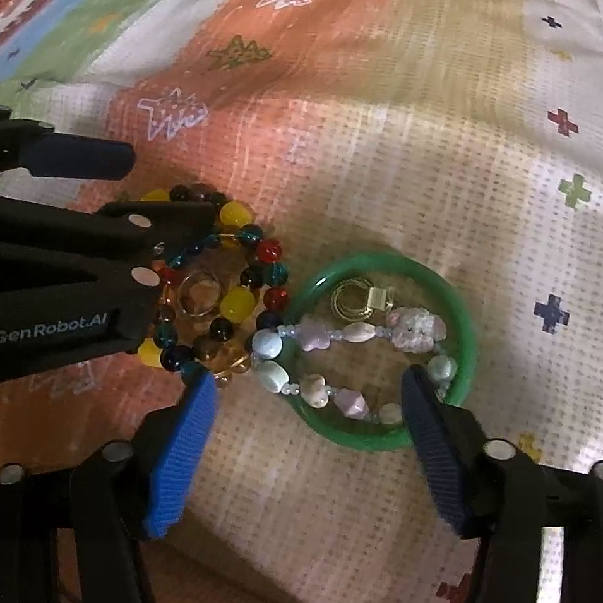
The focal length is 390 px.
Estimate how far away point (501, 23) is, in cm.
19.4
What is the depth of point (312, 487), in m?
0.126
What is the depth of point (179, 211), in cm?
12.5
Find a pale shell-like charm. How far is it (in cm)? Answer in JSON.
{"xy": [353, 406], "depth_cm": 13.1}
